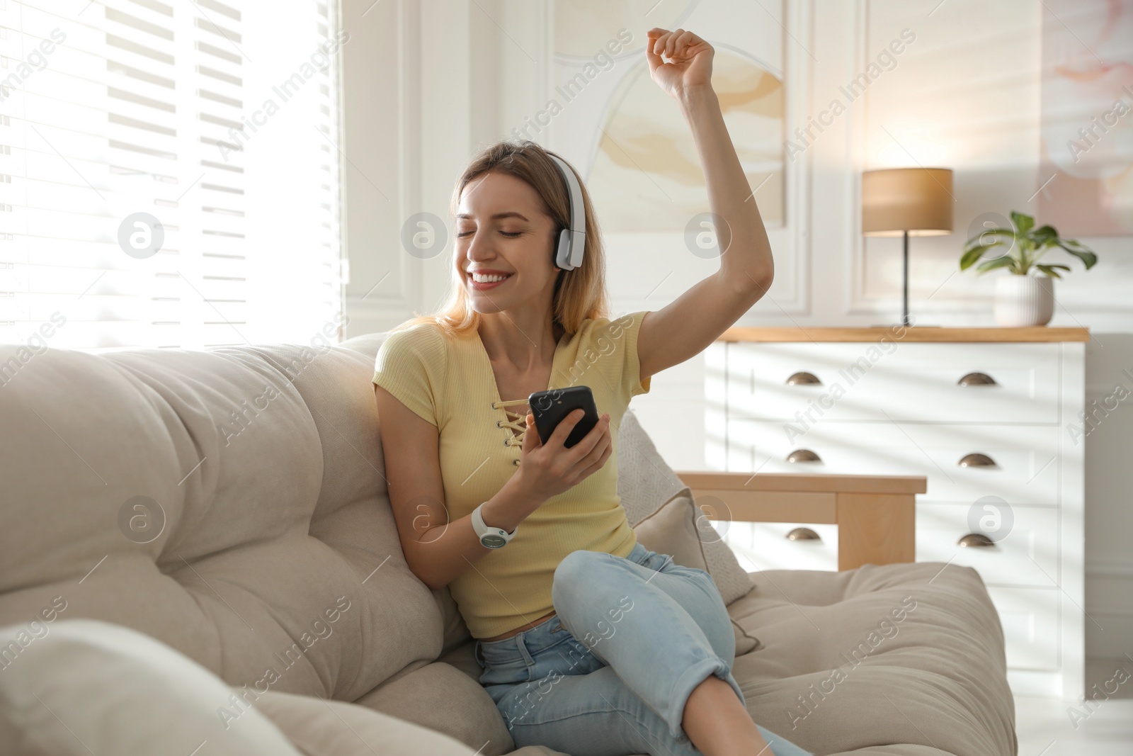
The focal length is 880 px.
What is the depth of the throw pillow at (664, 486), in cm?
164.1
